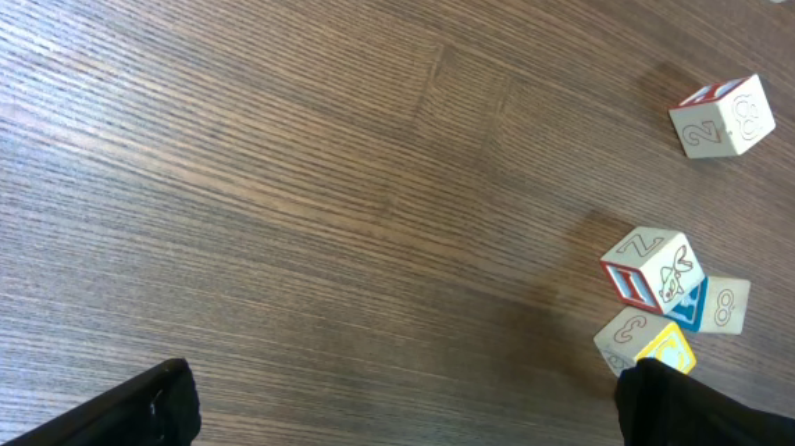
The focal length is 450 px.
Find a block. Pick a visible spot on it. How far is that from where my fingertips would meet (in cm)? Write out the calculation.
Where the fingertips would meet: pixel (411, 383), depth ≈ 9.5 cm
Block: pixel (651, 263), depth ≈ 21.1 cm
Ahead = object depth − fingertip depth = 21.1 − 9.5 = 11.6 cm
Right of the fingertips ≈ 11.1 cm
Down from the fingertips ≈ -1.5 cm
Distance = √(ahead² + right² + down²) = √(11.6² + 11.1² + (-1.5)²) = 16.1 cm
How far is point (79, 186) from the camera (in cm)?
16.5
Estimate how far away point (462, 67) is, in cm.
20.6
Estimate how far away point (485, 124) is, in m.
0.212
